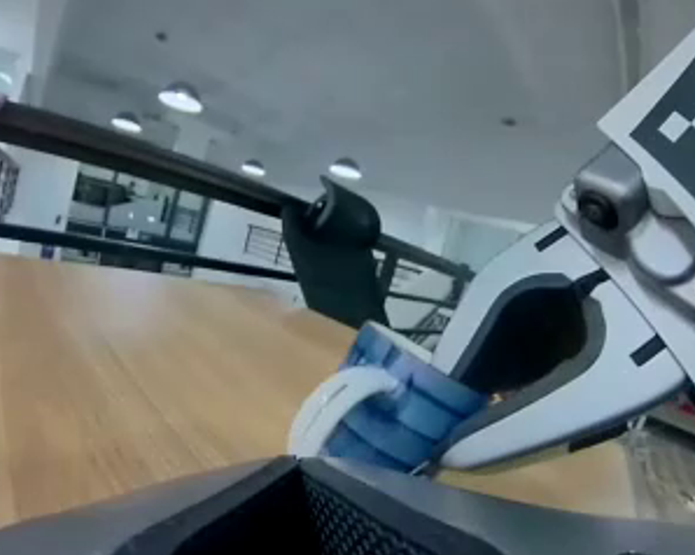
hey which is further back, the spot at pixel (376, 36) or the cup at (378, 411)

The spot at pixel (376, 36).

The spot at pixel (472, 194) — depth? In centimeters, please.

576.6cm.

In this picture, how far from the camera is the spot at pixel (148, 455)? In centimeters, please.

16.5cm.

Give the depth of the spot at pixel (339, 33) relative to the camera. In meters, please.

3.430m.

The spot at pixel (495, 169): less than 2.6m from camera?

No.

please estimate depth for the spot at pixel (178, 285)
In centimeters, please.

60.8cm.

